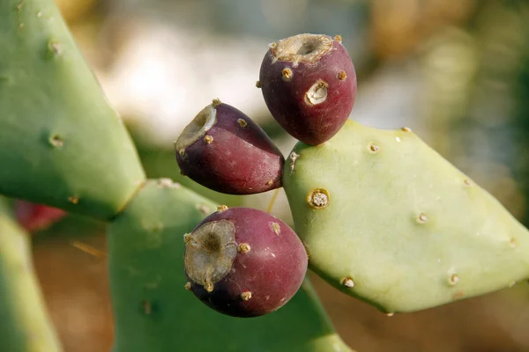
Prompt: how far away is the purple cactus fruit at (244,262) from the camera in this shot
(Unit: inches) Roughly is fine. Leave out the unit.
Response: 14

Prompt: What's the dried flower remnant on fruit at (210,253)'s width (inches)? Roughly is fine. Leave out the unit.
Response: 1

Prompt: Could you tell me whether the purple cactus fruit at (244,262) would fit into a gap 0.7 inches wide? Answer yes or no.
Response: No.

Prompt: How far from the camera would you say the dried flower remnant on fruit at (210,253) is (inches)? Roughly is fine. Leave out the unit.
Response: 15

